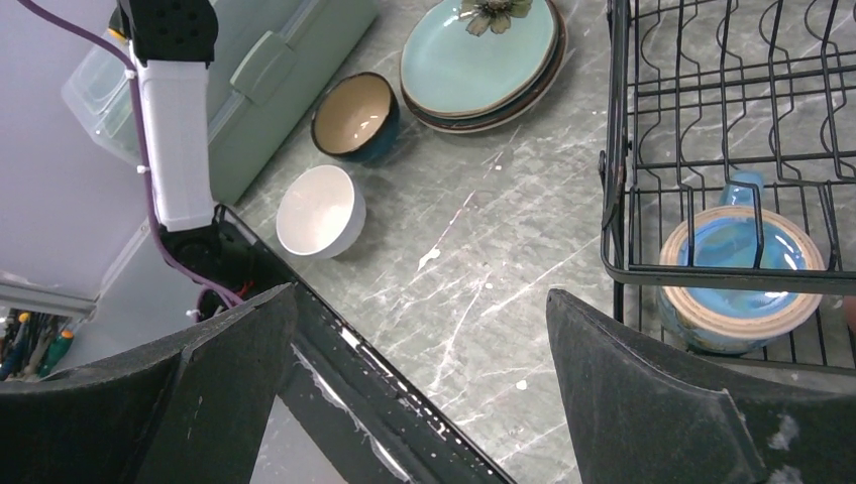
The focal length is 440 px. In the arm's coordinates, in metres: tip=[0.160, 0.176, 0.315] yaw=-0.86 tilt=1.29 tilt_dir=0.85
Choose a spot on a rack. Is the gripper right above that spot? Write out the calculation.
Rack: at (732, 70)
Going straight down, the gripper lands at: (575, 371)
Gap right in the picture ≈ 0.184 m
Gap up in the picture ≈ 0.274 m
Picture right, in the arm's axes = (cos(yaw), sin(yaw)) = (cos(-0.86), sin(-0.86)) = (0.652, -0.758)
Picture up, in the arm's axes = (-sin(yaw), cos(yaw)) = (0.758, 0.652)
Move = gap right · picture right + gap up · picture up = 0.184 · (0.652, -0.758) + 0.274 · (0.758, 0.652) = (0.328, 0.039) m
Goal = tip + move = (0.160, 0.176) + (0.328, 0.039) = (0.488, 0.215) m
Distance to move = √(0.328² + 0.039²) = 0.330 m
Lined up (within 0.02 m)? 0.330 ≥ 0.02, so no
